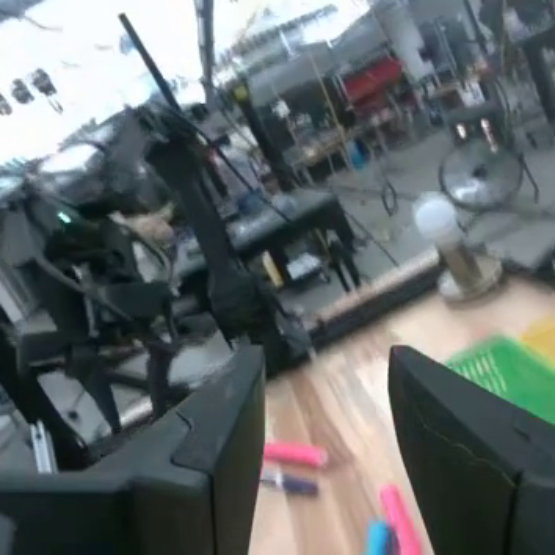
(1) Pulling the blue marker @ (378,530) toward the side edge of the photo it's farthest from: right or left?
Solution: Left
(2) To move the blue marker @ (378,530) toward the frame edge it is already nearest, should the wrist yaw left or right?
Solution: Left
